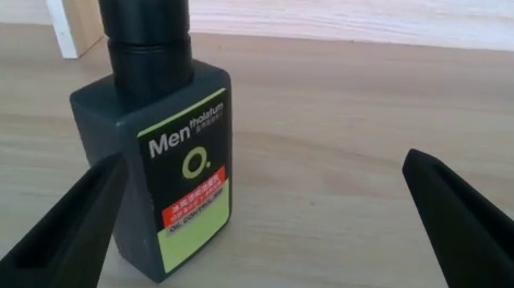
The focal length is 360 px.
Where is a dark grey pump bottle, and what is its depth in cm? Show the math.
Pixel: (167, 167)
Edge pixels: (78, 132), (231, 129)
Apparent span = √((231 − 78)² + (132 − 129)²) = 153 px
Physical span ≈ 6.9 cm
Distance from the camera = focal length × physical span ÷ apparent span = 360 × 6.9 ÷ 153 = 16.2 cm
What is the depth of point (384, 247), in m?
0.211
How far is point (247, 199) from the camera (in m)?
0.238
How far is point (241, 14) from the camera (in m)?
0.441
